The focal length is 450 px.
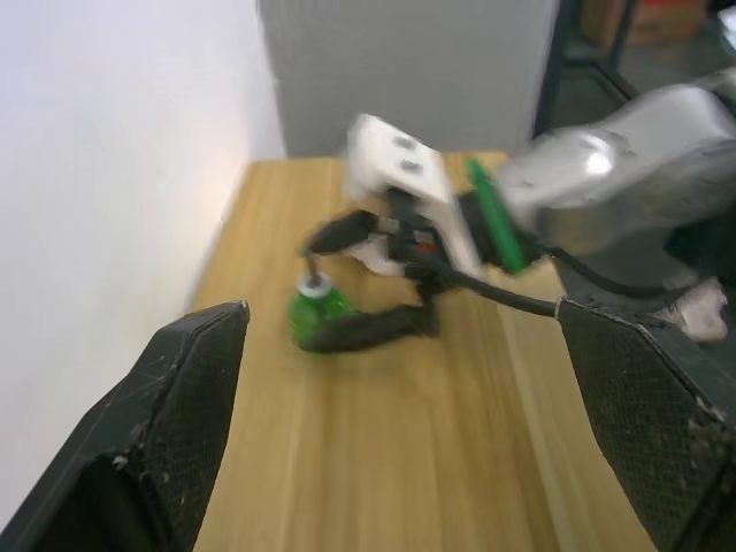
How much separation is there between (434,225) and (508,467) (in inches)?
5.75

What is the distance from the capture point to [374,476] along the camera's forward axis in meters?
0.257

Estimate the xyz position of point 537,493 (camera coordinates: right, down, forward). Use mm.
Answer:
(95, 122, 246)

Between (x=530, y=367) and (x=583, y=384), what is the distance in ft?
0.749

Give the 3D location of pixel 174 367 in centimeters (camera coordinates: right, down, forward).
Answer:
(-2.9, 1.4, 6.8)

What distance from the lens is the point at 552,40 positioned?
572mm

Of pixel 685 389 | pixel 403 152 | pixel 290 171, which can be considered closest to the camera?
pixel 685 389

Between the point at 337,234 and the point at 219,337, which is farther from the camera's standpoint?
the point at 337,234

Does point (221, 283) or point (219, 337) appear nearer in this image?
point (219, 337)

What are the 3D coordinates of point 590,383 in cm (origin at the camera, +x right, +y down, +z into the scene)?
(4.4, 2.2, 8.8)

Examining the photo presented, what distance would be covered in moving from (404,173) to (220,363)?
0.523 feet

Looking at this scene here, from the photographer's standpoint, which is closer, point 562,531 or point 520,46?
point 562,531

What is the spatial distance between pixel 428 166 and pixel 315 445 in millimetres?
176

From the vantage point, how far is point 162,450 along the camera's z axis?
62 mm

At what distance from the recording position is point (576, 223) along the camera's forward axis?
0.239 metres

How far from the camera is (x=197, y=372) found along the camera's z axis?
0.239ft

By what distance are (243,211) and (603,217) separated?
347mm

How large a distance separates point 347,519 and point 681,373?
0.220 meters

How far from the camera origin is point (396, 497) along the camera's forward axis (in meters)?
0.249

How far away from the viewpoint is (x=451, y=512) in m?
0.241

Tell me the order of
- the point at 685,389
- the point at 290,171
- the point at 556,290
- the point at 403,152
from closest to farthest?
the point at 685,389 < the point at 403,152 < the point at 556,290 < the point at 290,171

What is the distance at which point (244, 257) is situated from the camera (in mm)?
414

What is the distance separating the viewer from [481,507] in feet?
0.796
